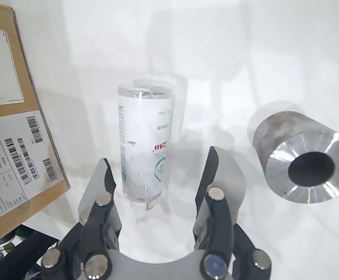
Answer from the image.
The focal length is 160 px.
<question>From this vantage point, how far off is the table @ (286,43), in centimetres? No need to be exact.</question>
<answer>Around 10 centimetres.</answer>
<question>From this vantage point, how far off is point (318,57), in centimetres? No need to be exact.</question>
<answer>Around 10 centimetres.</answer>
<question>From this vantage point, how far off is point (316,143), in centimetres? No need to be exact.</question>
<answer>Around 7 centimetres.</answer>
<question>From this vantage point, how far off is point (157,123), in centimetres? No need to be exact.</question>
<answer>Around 11 centimetres.</answer>
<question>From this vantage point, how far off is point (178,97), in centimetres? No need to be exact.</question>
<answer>Around 13 centimetres.</answer>
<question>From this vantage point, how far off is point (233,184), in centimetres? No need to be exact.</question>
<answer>Around 8 centimetres.</answer>
